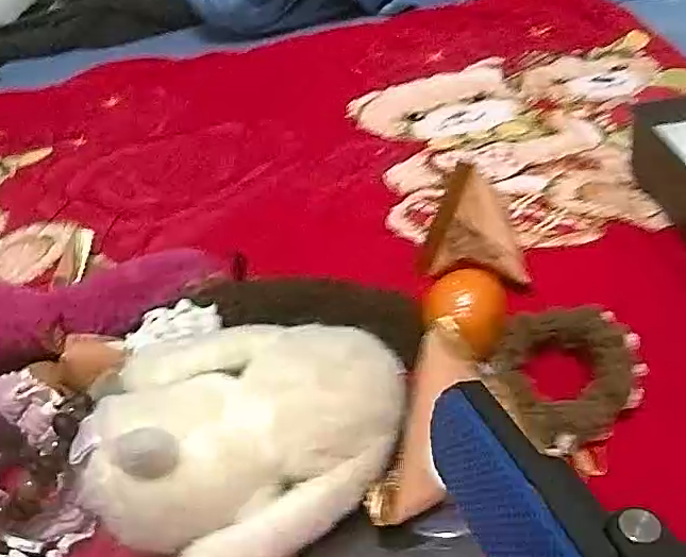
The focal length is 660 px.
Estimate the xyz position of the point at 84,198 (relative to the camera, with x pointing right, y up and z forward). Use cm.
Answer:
(-18.8, 5.8, 44.9)

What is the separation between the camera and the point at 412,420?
0.197m

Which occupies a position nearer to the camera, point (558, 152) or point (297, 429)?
point (297, 429)

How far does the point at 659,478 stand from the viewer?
0.653 feet

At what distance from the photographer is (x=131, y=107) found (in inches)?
24.07

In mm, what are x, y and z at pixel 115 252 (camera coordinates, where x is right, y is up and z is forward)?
(-137, 15, 380)

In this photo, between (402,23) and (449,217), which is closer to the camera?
(449,217)

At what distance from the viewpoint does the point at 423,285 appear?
315mm

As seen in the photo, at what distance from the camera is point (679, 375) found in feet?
0.772

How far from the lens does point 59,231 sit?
0.407m

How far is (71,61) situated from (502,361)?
34.20 inches

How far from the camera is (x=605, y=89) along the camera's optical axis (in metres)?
0.462

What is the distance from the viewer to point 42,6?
42.97 inches

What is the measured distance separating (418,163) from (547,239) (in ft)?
0.391

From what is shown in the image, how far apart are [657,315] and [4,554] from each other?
274mm

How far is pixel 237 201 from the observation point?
41.6 cm

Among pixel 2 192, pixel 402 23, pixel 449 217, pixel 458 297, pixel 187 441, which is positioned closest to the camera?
pixel 187 441

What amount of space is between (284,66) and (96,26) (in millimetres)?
482

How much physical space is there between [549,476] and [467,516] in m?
0.021

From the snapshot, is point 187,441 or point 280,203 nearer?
point 187,441

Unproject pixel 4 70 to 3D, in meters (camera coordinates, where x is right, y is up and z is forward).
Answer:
(-0.533, 0.332, 0.908)

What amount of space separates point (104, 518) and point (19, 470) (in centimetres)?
4.1

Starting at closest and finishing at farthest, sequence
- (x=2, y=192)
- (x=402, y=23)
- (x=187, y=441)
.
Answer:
(x=187, y=441) → (x=2, y=192) → (x=402, y=23)
